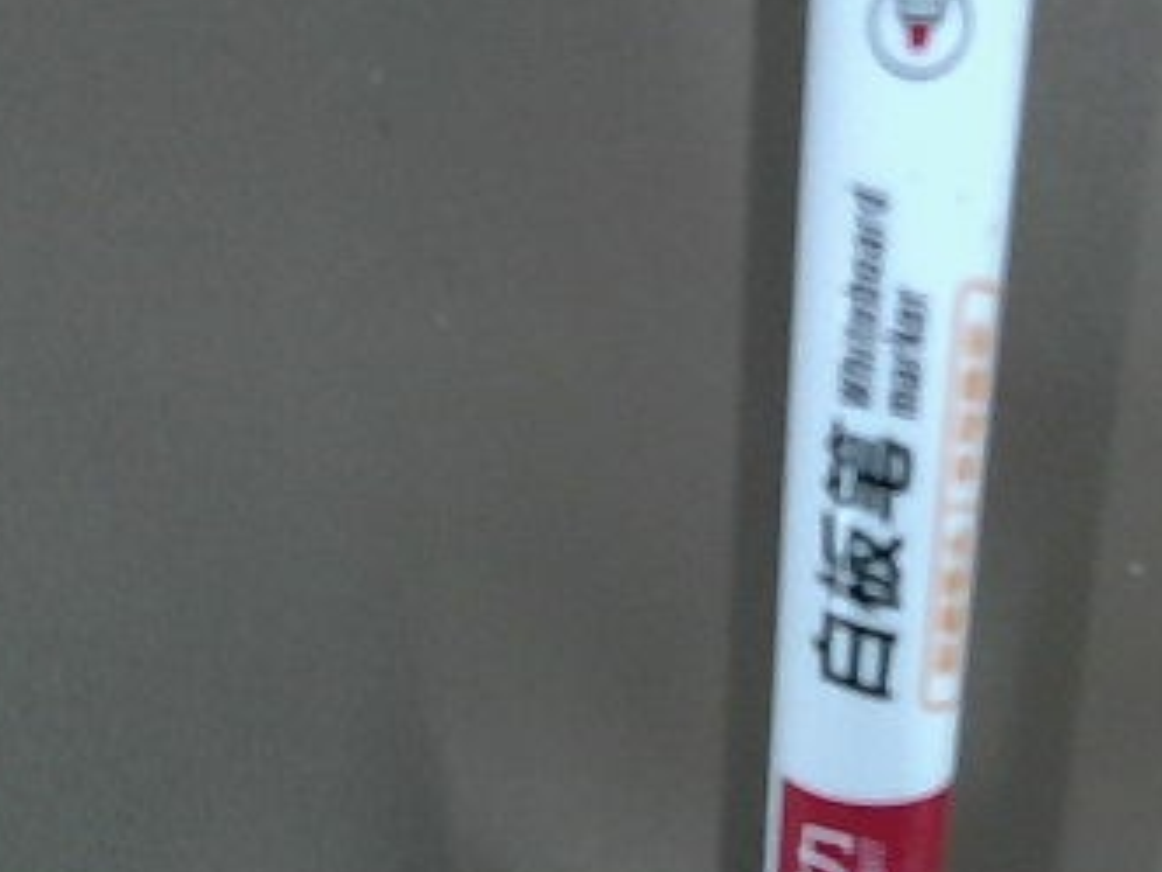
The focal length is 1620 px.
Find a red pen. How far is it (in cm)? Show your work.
Position in the image: (890, 513)
Edges: (786, 489), (981, 501)
Span in the image = √((981 − 786)² + (501 − 489)²) = 195 px
True span ≈ 1.5 cm
Distance = focal length × true span / span in the image = 1620 × 1.5 / 195 = 12.5 cm
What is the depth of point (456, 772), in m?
0.145
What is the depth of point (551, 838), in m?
0.147
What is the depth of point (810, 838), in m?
0.129
